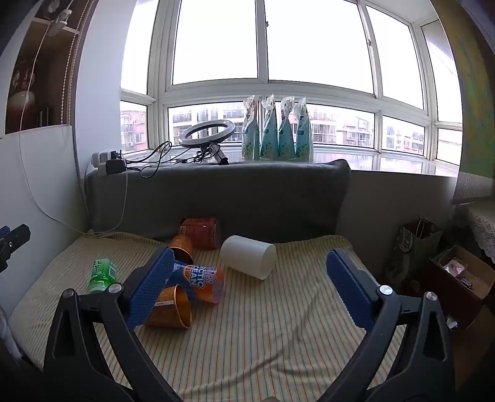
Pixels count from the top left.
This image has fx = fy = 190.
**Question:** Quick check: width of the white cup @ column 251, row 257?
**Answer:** about 2.7 in

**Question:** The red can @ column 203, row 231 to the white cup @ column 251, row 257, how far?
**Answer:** about 6.2 in

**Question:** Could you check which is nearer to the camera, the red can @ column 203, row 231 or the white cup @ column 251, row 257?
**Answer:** the white cup

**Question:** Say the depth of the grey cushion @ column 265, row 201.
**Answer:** about 19.4 in

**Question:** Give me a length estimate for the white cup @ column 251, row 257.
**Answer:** about 4.5 in

